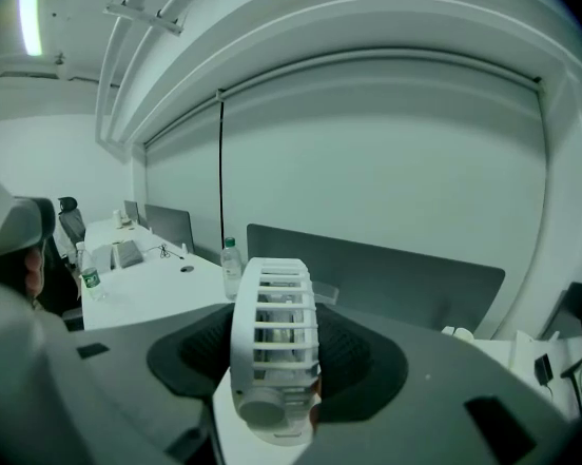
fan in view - True.
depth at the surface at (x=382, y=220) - 588 mm.
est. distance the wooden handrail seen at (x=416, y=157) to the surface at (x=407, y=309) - Not visible.
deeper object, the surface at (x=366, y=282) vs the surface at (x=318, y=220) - The surface at (x=318, y=220).
